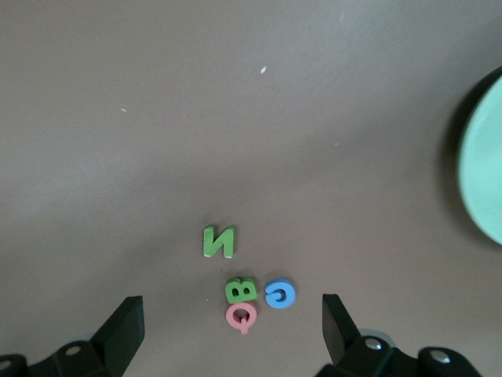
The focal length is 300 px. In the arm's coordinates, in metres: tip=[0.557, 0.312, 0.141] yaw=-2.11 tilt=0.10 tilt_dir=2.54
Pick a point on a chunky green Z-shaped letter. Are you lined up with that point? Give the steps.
Chunky green Z-shaped letter: at (223, 241)
Going straight down, the gripper lands at: (241, 217)
Offset right in the image ≈ -0.018 m
Offset up in the image ≈ -0.023 m
Image right, in the arm's axes = (cos(yaw), sin(yaw)) = (cos(-2.11), sin(-2.11)) = (-0.513, -0.858)
Image up, in the arm's axes = (-sin(yaw), cos(yaw)) = (0.858, -0.513)
Move = offset right * image right + offset up * image up = -0.018 * (-0.513, -0.858) + (-0.023) * (0.858, -0.513) = (-0.010, 0.027) m
New position = tip + move = (0.557, 0.312) + (-0.010, 0.027) = (0.547, 0.339) m
Length of the move = sqrt((-0.010)^2 + 0.027^2) = 0.029 m
Lined up (within 0.02 m)? 0.029 >= 0.02, so no
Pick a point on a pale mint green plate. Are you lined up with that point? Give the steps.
Pale mint green plate: at (480, 159)
Going straight down, the gripper lands at: (241, 217)
Offset right in the image ≈ 0.235 m
Offset up in the image ≈ 0.058 m
Image right, in the arm's axes = (cos(yaw), sin(yaw)) = (cos(-2.11), sin(-2.11)) = (-0.513, -0.858)
Image up, in the arm's axes = (-sin(yaw), cos(yaw)) = (0.858, -0.513)
Move = offset right * image right + offset up * image up = 0.235 * (-0.513, -0.858) + 0.058 * (0.858, -0.513) = (-0.071, -0.231) m
New position = tip + move = (0.557, 0.312) + (-0.071, -0.231) = (0.486, 0.081) m
Length of the move = sqrt((-0.071)^2 + (-0.231)^2) = 0.242 m
Lined up (within 0.02 m)? 0.242 >= 0.02, so no
